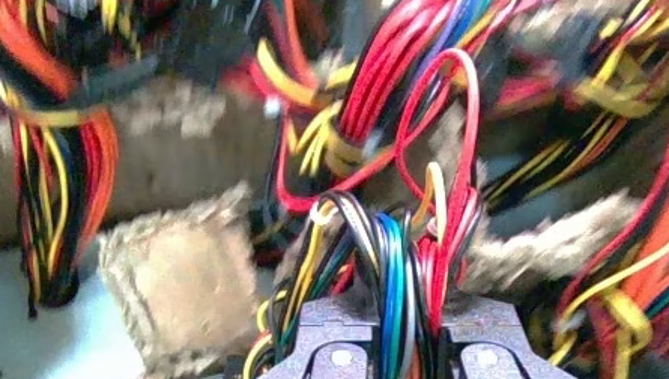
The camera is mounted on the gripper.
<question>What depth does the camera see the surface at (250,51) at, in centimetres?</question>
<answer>about 20.5 centimetres</answer>
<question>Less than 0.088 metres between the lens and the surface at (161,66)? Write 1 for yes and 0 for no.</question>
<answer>0</answer>
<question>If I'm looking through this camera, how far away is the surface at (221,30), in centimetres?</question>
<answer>about 20.4 centimetres</answer>
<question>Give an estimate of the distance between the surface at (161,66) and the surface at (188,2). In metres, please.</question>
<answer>about 0.020 metres</answer>
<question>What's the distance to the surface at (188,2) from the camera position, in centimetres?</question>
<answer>about 20.1 centimetres</answer>
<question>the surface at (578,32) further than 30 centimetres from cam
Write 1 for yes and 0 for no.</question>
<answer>0</answer>
